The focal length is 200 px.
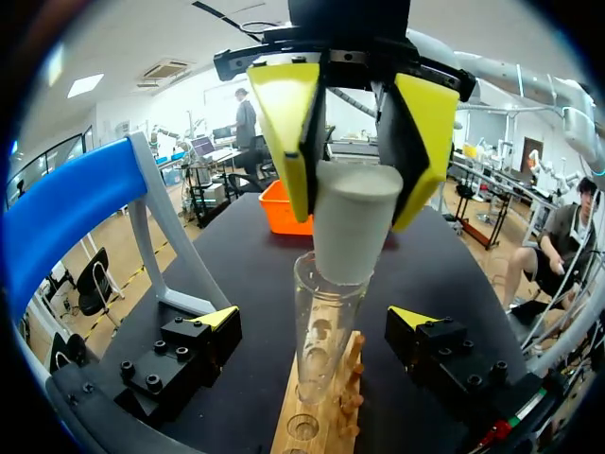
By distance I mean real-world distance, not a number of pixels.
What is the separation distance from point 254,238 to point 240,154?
186.6 centimetres

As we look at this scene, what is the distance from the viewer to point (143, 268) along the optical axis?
141.8 cm

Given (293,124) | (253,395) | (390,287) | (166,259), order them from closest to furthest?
(293,124), (253,395), (390,287), (166,259)

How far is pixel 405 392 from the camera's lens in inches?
6.47

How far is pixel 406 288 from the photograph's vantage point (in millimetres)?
314

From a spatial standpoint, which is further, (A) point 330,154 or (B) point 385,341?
(A) point 330,154

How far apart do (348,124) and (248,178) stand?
3904 mm

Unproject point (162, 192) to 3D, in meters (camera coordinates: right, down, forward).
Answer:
(-0.157, -0.047, 0.164)

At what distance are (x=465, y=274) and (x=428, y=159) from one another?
395 millimetres

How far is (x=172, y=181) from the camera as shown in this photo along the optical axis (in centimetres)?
386.1

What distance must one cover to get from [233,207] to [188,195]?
249.4 cm

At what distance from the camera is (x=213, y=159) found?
162.7 cm

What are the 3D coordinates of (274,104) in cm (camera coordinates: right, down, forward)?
(-1.5, -5.3, 6.7)

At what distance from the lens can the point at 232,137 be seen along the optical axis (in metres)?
4.760

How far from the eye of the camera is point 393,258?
1.252 ft

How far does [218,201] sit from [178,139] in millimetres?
1046

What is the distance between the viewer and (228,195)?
8.044ft

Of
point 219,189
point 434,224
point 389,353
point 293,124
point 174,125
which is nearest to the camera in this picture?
point 293,124

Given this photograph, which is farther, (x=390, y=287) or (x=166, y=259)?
(x=166, y=259)

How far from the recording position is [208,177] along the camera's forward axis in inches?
98.18

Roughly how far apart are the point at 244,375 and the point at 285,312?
11.4cm

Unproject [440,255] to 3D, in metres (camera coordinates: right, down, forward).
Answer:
(0.286, 0.042, 0.383)

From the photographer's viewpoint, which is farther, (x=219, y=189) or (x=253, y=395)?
(x=219, y=189)
